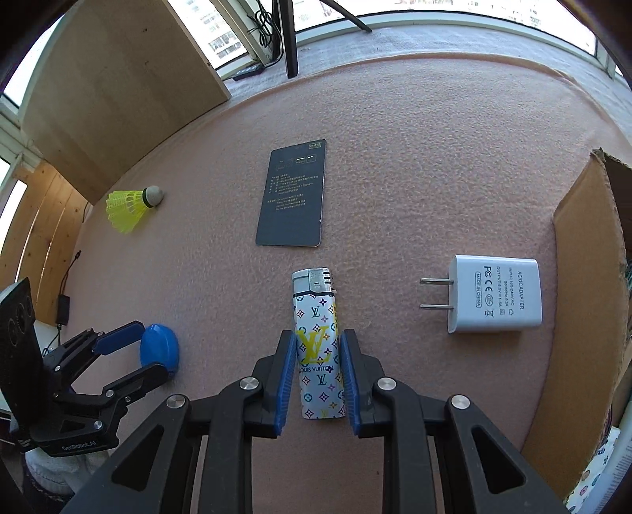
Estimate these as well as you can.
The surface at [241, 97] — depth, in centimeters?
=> 27.9 centimeters
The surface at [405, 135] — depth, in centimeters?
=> 15.4 centimeters
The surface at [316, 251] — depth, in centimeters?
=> 15.1 centimeters
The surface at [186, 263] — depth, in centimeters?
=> 19.5 centimeters
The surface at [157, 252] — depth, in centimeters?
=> 22.1 centimeters
